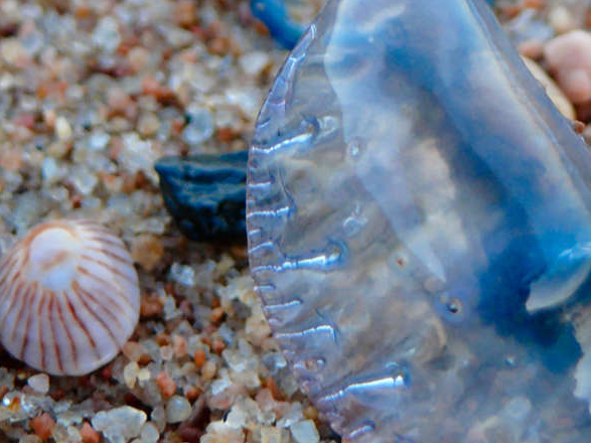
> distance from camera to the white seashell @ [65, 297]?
Roughly 11.6 cm.
